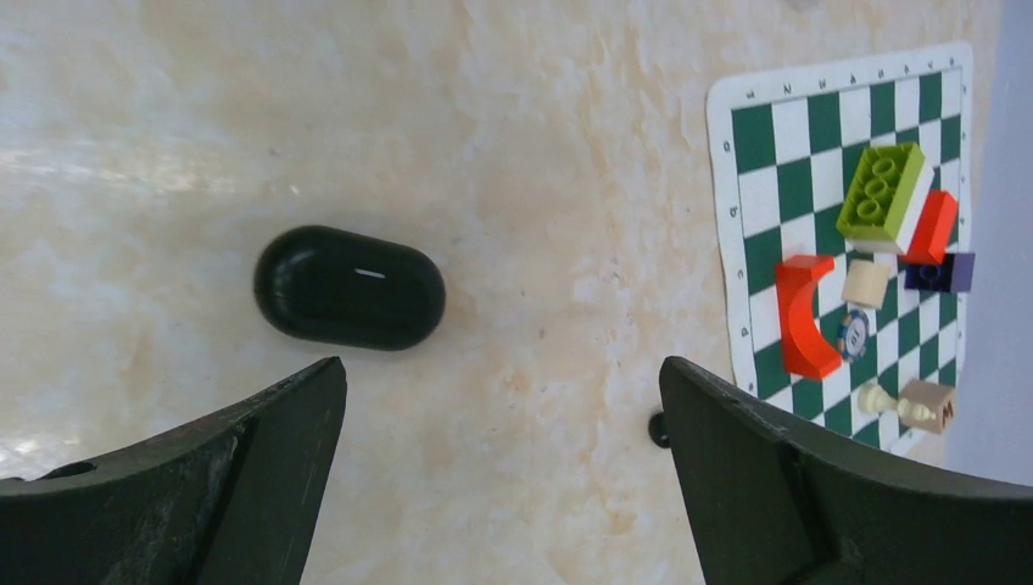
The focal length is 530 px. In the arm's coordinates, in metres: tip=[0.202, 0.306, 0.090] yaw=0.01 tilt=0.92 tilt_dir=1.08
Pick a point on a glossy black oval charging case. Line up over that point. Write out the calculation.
Glossy black oval charging case: pixel (350, 289)
Going straight down, the gripper lands at: (424, 337)
Offset right in the picture ≈ -0.028 m
Offset up in the picture ≈ 0.019 m
Picture right, in the arm's axes = (cos(yaw), sin(yaw)) = (cos(0.01), sin(0.01)) = (1.000, 0.010)
Picture up, in the arm's axes = (-sin(yaw), cos(yaw)) = (-0.010, 1.000)
Move = offset right · picture right + offset up · picture up = -0.028 · (1.000, 0.010) + 0.019 · (-0.010, 1.000) = (-0.028, 0.019) m
New position = tip + move = (0.202, 0.306) + (-0.028, 0.019) = (0.174, 0.325) m
Length of the move = √((-0.028)² + 0.019²) = 0.034 m
Lined up already (within 0.02 m)? 0.034 ≥ 0.02, so no
